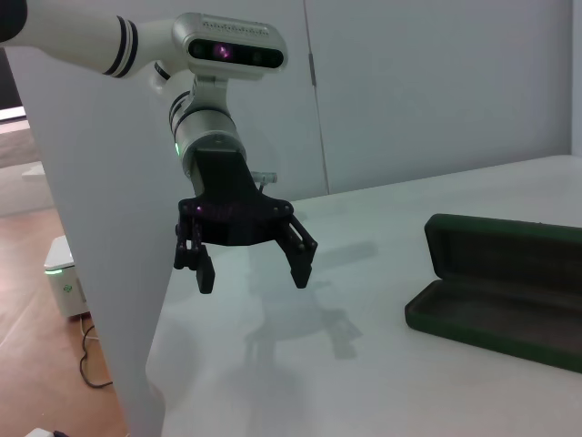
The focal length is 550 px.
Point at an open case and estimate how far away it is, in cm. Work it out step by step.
Location: (500, 295)
Opposite edges: (492, 349), (506, 221)
Size in pixels = sqrt((506 - 492)**2 + (349 - 221)**2) = 129 px
Actual size ~ 10.4 cm
Distance from the camera = focal length * actual size / size in pixels = 550 * 10.4 / 129 = 44.3 cm
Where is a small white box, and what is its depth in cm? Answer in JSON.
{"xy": [66, 287], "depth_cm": 218.3}
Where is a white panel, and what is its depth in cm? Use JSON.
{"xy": [101, 274], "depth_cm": 77.1}
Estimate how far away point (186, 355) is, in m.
0.45
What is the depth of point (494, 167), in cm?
82.6
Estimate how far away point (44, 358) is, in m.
1.99
